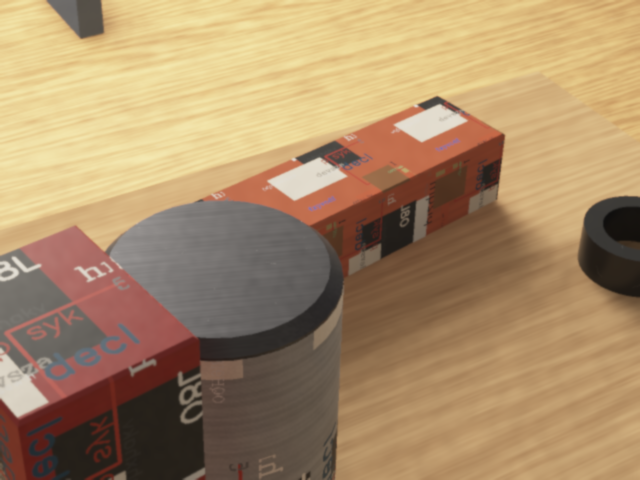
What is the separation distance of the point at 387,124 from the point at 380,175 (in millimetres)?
42

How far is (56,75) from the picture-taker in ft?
7.500

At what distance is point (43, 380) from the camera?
0.232 meters

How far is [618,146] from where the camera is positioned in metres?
0.646

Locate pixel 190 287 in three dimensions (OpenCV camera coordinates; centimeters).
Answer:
(-3.7, 1.4, 37.6)

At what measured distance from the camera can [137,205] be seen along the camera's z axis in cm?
59.7

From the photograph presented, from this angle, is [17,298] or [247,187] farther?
[247,187]

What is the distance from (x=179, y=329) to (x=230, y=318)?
12.1 centimetres

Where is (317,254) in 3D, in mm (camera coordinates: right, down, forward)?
(-1, 4, 390)

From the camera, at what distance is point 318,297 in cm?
37.4

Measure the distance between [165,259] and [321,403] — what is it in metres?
0.064

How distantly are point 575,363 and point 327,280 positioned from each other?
17.4 centimetres

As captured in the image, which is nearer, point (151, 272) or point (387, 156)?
point (151, 272)

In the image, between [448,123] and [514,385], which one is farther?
[448,123]

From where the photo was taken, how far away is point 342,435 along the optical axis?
48.3 centimetres

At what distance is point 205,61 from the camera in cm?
233.8

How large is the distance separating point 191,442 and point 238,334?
10.4 cm

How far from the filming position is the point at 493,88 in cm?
68.9

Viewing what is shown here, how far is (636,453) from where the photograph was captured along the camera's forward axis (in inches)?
18.85

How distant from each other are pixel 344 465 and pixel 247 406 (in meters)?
0.110

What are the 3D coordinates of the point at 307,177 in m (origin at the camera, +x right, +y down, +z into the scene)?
(-0.005, -0.027, 0.553)

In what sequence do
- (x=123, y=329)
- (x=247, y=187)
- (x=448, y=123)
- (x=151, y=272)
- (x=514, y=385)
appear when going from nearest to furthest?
(x=123, y=329)
(x=151, y=272)
(x=514, y=385)
(x=247, y=187)
(x=448, y=123)

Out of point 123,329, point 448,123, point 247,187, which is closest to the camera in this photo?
point 123,329
